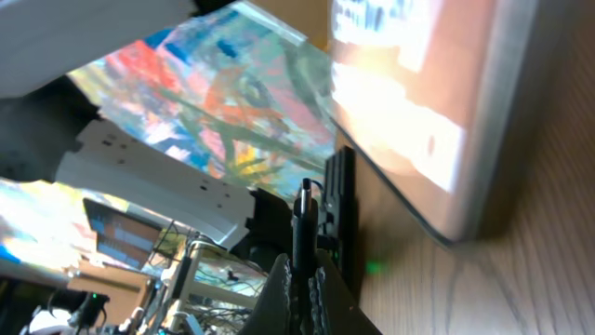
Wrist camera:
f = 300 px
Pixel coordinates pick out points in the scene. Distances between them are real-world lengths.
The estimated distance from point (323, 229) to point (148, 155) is 26.9 cm.
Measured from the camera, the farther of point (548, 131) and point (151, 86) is point (151, 86).
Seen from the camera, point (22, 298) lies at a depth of 442.4 cm.
